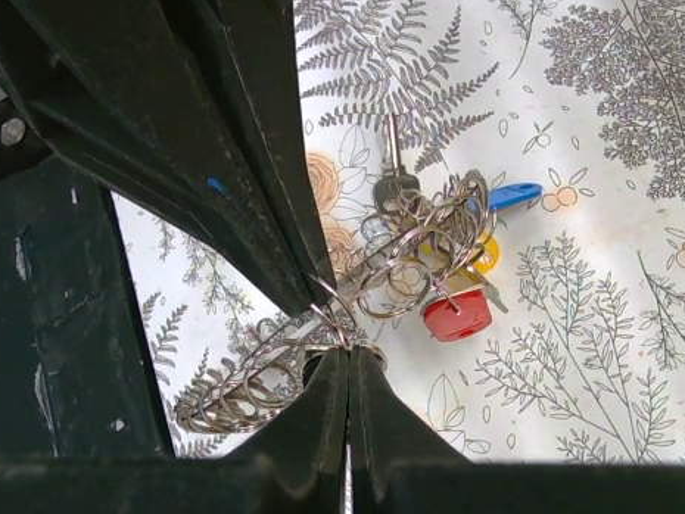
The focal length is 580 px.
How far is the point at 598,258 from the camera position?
10.22 inches

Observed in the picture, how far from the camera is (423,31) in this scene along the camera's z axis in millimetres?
322

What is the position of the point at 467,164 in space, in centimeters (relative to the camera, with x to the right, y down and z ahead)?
(6.3, -4.6, 29.2)

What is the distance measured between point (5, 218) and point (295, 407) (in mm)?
355

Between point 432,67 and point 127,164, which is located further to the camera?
point 432,67

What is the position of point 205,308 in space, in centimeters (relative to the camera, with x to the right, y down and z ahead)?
(-7.4, 2.8, 31.4)

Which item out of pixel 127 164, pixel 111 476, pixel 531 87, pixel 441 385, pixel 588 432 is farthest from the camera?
pixel 531 87

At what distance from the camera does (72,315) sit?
34.2cm

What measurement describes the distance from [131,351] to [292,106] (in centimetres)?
24.4

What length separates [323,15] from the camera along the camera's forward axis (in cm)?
34.6

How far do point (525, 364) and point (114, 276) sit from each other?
23.6 centimetres

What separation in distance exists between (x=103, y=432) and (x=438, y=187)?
223 millimetres

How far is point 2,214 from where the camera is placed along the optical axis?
38.2cm

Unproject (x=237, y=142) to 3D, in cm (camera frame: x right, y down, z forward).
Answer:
(-2.2, -2.4, 12.2)

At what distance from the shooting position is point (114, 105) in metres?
0.098

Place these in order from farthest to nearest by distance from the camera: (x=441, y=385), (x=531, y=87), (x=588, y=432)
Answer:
1. (x=531, y=87)
2. (x=441, y=385)
3. (x=588, y=432)

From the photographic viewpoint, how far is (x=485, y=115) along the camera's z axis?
0.297 meters

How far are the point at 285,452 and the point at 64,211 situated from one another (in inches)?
13.35

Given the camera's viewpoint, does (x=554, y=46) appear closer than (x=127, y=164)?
No

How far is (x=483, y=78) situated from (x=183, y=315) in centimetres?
20.4

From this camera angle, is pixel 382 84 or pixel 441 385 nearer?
pixel 441 385

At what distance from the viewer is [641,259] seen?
254mm

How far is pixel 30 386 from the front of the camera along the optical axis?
0.336m
